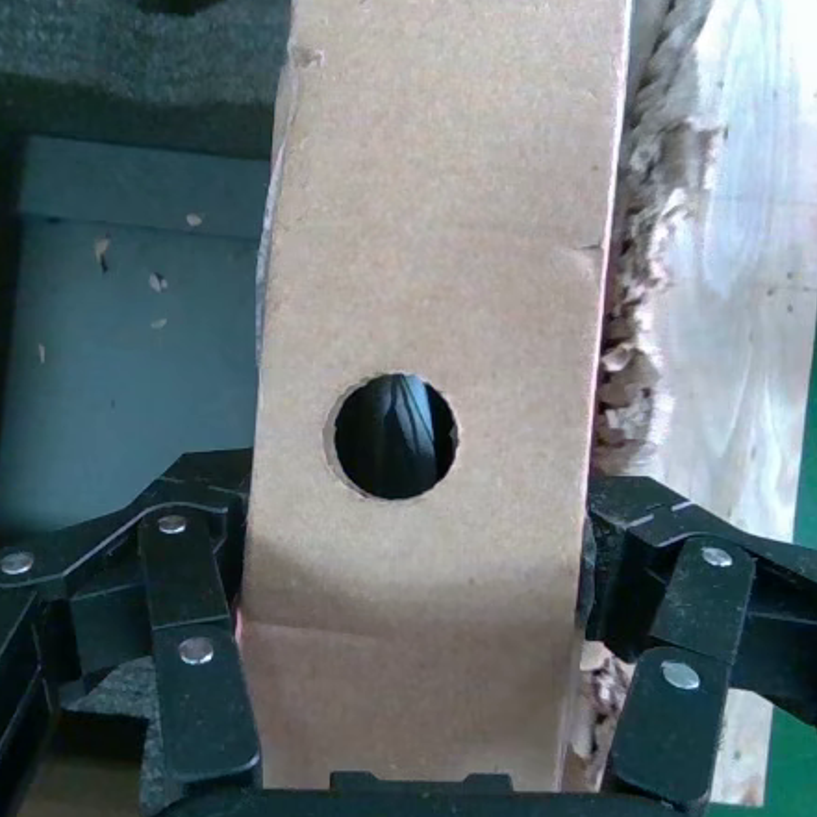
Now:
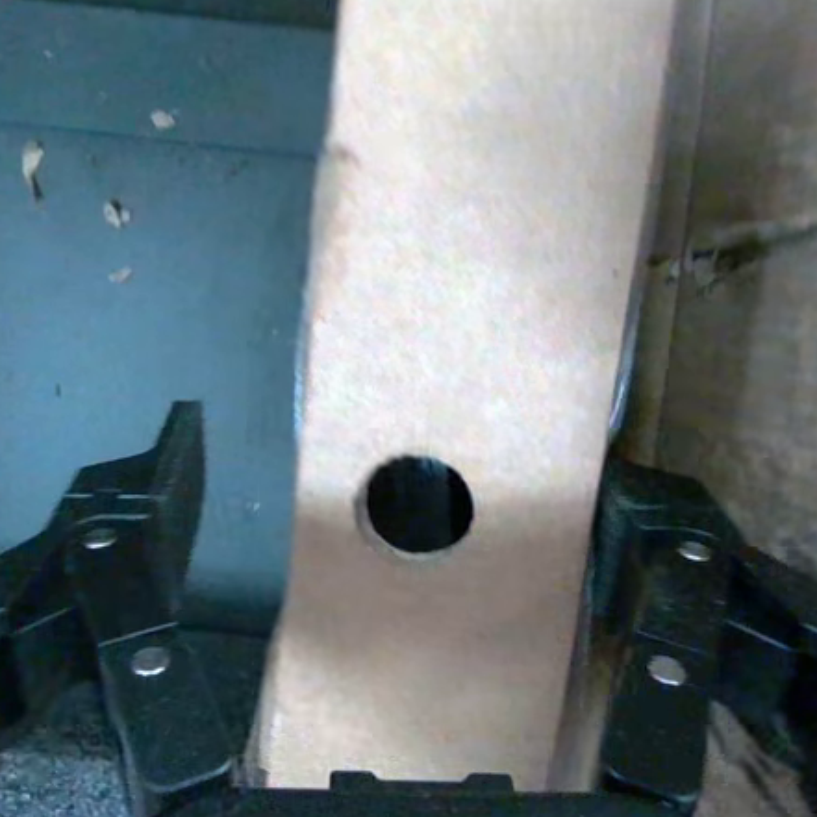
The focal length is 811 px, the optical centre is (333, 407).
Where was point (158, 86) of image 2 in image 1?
[192, 198]
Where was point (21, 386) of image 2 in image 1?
[86, 400]
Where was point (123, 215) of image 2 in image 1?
[163, 283]
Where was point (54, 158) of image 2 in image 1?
[117, 244]
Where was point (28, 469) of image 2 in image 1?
[88, 460]
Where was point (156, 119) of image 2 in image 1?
[189, 219]
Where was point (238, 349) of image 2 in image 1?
[239, 375]
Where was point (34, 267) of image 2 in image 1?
[100, 317]
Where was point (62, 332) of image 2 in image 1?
[117, 362]
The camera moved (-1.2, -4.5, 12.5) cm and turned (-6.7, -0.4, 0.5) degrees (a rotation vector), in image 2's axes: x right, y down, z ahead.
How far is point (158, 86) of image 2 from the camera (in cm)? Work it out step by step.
Same point in image 1: (192, 198)
Lens distortion: small
Corrected for the turn = (192, 198) rotated by (6.7, 0.4, -0.5) degrees = (190, 95)
Parallax in x = 190 − 158 = 32 px
Pixels from centre = 190 − 333 = -143 px
Depth = (focal length × move right − pixels from centre × move ahead) ÷ parallax = (811 × (-1.2) − (-143) × 12.5) ÷ 32 = (-973.2 − (-1787.5)) ÷ 32 = 814.3 ÷ 32 = 25.4 cm
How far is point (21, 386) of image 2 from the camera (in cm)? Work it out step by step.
Same point in image 1: (86, 400)
Lens distortion: small
Corrected for the turn = (86, 400) rotated by (6.7, 0.4, -0.5) degrees = (90, 307)
Parallax in y = 307 − 386 = -79 px
Pixels from centre = 307 − 407 = -100 px
Depth = (focal length × move down − pixels from centre × move ahead) ÷ parallax = (811 × (-4.5) − (-100) × 12.5) ÷ (-79) = (-3649.5 − (-1250)) ÷ (-79) = -2399.5 ÷ (-79) = 30.4 cm
